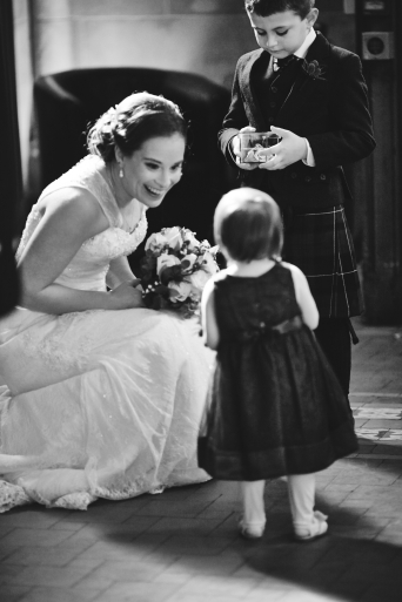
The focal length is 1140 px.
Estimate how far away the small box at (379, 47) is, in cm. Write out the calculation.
Edges: (362, 46), (393, 46)
Actual size ≈ 22.1 cm
Size in pixels = 393 - 362 = 31 px
Depth = focal length * actual size / size in pixels = 1140 * 22.1 / 31 = 812.7 cm
